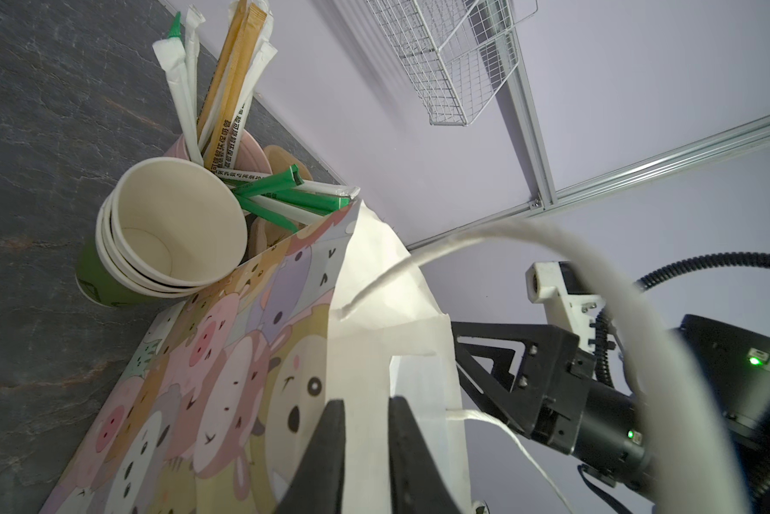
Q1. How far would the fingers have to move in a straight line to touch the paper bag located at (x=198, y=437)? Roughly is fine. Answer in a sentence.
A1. It's 8 centimeters.

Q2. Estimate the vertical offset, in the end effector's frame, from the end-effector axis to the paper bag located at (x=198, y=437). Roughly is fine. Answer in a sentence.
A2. The gripper should go 4 centimeters down.

